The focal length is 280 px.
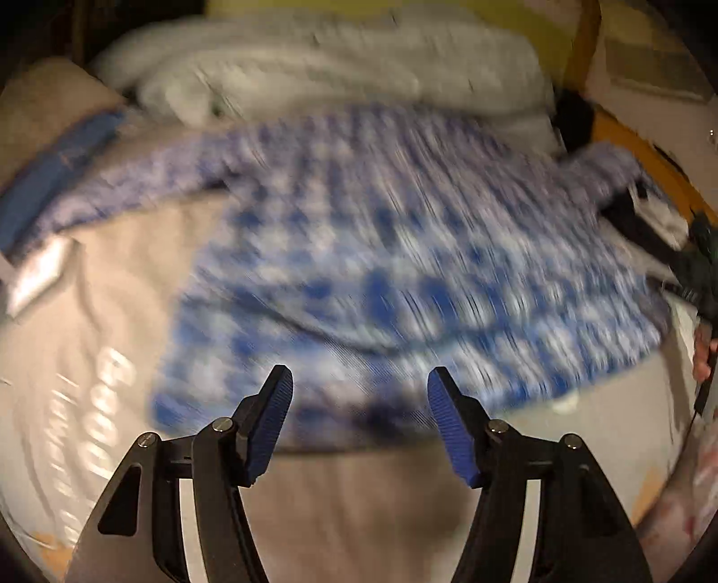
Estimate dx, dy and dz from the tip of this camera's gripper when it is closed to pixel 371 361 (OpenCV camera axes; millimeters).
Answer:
(10, 6, 45)

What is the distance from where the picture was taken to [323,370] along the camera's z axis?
167 mm

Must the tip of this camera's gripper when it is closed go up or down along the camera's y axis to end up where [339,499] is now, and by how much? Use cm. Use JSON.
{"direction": "down", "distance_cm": 7.6}

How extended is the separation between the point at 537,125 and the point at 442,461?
79.8 cm

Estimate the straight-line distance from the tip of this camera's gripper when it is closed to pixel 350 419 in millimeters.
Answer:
42

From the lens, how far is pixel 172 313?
172mm

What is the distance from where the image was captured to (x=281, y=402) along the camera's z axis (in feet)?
0.33

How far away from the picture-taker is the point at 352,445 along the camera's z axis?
0.468 ft

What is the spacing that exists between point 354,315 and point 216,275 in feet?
0.37

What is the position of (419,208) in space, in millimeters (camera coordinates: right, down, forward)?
(68, -100, 287)

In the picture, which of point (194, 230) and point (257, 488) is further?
point (194, 230)

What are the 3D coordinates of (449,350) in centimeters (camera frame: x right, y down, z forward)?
(6.6, 3.7, 18.7)

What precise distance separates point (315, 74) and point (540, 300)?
55.2 centimetres

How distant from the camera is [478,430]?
0.07m

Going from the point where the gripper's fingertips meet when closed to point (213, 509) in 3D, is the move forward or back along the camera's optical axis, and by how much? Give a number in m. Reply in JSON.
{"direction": "back", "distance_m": 0.089}

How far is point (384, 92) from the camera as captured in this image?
0.47 metres

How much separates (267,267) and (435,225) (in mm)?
172

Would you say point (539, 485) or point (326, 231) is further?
point (326, 231)

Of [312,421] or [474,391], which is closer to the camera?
[312,421]

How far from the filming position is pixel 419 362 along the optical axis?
0.589 ft

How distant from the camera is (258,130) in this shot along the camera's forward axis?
1.287ft

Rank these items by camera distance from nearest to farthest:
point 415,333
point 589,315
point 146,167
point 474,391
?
point 474,391, point 415,333, point 589,315, point 146,167

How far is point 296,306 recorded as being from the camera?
0.19m

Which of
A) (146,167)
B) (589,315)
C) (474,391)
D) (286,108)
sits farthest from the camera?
(286,108)

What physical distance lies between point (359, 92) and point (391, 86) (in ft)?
0.23

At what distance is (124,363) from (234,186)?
219 mm

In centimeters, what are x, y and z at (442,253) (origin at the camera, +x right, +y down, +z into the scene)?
(7.9, -4.2, 24.6)
